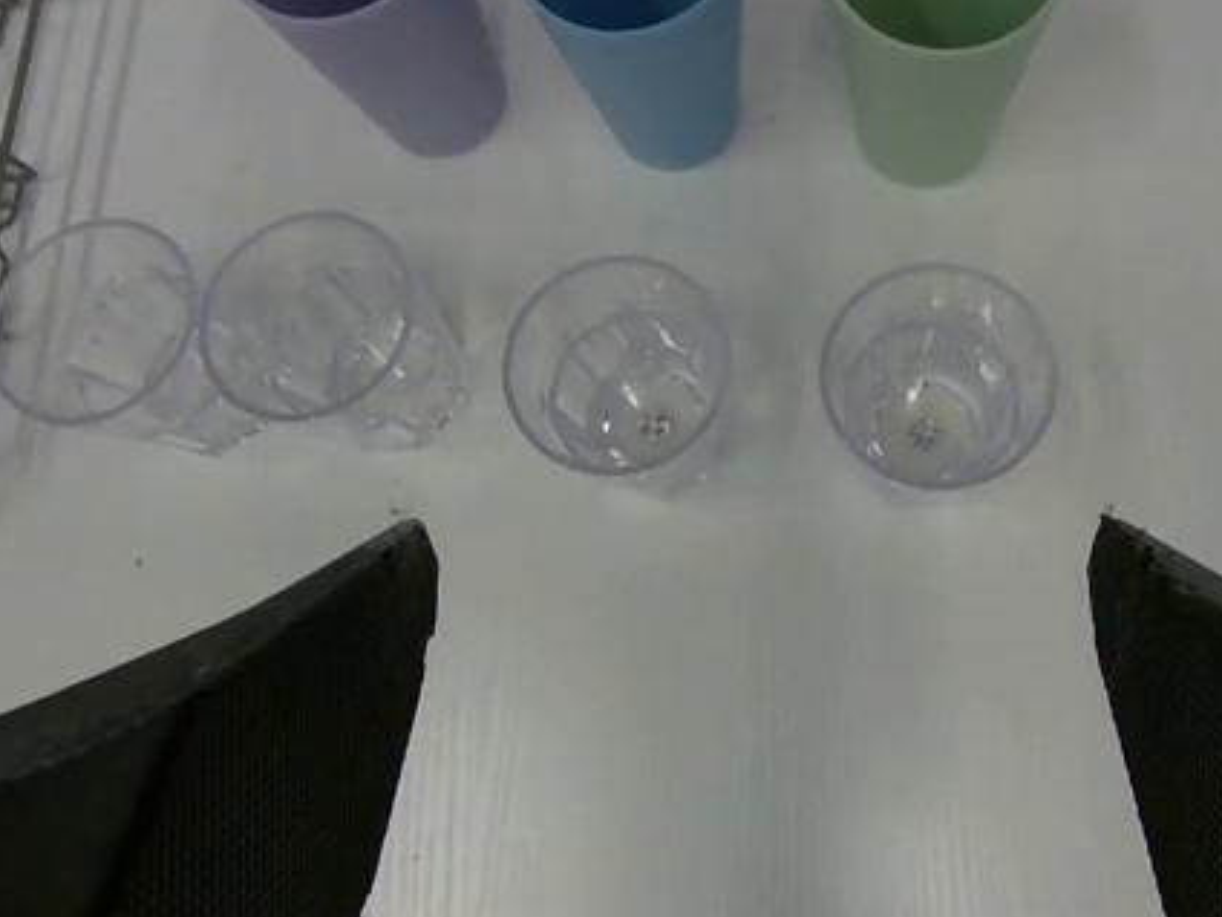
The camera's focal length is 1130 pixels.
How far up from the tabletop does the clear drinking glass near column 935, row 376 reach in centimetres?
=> 1.5cm
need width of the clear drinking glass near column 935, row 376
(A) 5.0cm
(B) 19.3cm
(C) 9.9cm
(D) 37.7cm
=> (C) 9.9cm
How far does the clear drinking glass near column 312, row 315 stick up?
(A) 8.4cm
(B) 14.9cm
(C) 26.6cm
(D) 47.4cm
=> (A) 8.4cm
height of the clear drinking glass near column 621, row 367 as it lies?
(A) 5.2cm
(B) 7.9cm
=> (B) 7.9cm
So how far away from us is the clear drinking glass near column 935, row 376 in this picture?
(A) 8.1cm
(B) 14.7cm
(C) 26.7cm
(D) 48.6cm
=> (D) 48.6cm
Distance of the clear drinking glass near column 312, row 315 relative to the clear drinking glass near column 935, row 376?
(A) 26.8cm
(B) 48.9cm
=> (A) 26.8cm
